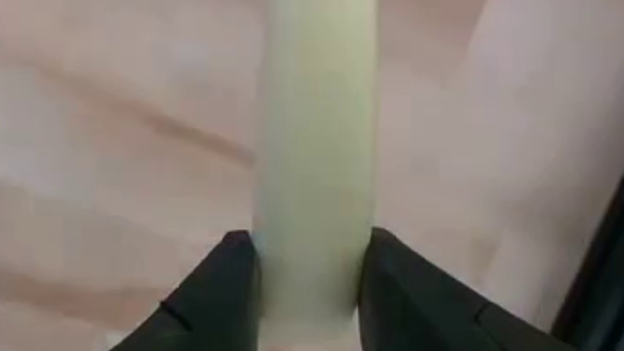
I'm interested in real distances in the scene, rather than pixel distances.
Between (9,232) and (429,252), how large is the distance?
0.16 meters

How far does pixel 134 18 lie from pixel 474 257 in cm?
15.9

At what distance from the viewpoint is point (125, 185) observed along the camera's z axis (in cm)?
21.4

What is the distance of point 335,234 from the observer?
0.10 m

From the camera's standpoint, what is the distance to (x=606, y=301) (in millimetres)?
238

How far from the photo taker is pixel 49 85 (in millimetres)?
202

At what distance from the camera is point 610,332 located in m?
0.24

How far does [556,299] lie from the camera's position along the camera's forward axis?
25.1 cm

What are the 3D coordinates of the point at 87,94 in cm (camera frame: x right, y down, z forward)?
(-8.1, -2.9, 20.5)

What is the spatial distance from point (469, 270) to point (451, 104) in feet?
0.22

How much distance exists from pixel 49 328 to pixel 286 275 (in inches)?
6.39

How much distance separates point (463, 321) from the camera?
0.07m

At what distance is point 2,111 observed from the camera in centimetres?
20.1

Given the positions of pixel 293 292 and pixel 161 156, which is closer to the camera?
pixel 293 292

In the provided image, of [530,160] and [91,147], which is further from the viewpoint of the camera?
[530,160]

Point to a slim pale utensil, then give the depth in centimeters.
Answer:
(321, 76), 9.4 centimeters

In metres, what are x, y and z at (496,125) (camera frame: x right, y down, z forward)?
(0.070, -0.019, 0.231)

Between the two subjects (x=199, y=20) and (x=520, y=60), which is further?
(x=520, y=60)
